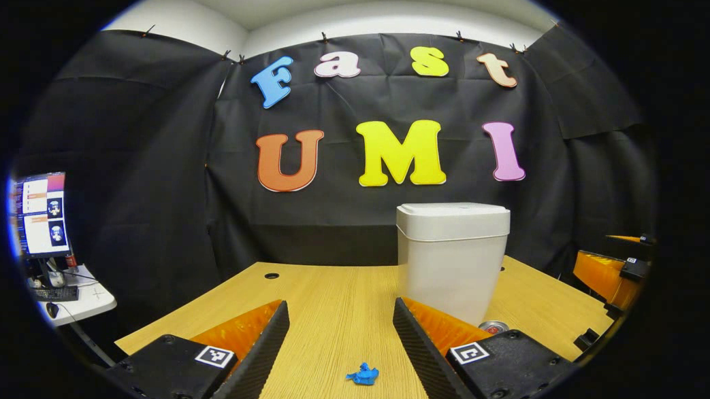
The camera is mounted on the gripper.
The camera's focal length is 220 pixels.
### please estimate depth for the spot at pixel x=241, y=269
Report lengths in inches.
The camera is 31.8 inches from the spot at pixel x=241, y=269.

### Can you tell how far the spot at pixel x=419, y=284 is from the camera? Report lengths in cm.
About 30.1 centimeters from the camera.

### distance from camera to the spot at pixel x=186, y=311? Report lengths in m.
The depth is 0.324 meters.

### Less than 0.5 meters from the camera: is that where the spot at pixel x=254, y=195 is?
no

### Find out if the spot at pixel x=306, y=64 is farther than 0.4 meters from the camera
yes

